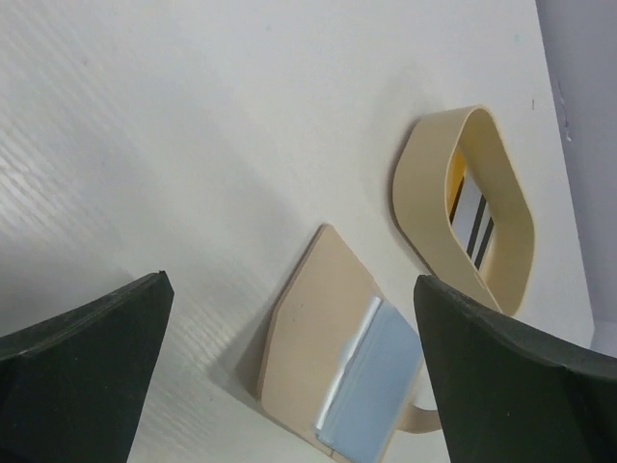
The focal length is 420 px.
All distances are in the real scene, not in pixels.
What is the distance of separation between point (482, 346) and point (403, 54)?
25.0 centimetres

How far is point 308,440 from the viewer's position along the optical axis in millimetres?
236

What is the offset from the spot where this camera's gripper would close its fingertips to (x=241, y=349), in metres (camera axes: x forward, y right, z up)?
(0.055, -0.027, -0.040)

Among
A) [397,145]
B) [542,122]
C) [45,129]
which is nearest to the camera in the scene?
[45,129]

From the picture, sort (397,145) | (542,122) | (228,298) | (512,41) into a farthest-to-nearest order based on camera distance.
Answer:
1. (542,122)
2. (512,41)
3. (397,145)
4. (228,298)

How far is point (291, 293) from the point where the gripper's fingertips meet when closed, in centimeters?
7.3

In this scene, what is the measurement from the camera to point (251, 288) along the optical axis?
0.21m

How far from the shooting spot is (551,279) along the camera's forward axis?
582 mm

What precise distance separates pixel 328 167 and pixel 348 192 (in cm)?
2.3

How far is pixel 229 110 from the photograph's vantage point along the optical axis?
7.57 inches

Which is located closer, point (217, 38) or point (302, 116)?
point (217, 38)

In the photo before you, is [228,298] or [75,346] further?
[228,298]

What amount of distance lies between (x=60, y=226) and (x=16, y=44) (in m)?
0.06

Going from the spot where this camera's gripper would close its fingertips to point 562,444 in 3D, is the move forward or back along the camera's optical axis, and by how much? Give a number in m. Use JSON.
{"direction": "back", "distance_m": 0.086}

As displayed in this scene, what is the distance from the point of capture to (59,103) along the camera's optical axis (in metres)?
0.14

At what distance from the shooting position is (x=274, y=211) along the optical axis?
21.4 cm

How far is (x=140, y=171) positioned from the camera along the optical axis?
0.540 ft

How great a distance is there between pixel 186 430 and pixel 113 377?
9.4cm

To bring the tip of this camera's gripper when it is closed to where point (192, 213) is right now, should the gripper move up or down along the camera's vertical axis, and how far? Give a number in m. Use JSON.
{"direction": "up", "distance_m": 0.026}

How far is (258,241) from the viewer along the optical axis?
0.684 feet

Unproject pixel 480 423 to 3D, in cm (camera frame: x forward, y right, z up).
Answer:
(9.2, 3.8, -4.3)

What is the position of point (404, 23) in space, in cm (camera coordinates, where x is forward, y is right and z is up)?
(28.9, 6.6, 14.3)

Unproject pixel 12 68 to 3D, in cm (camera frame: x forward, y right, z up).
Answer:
(13.3, -9.5, 5.3)

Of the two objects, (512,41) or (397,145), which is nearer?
(397,145)

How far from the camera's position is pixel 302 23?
22.2cm

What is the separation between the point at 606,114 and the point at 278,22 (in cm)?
53.2
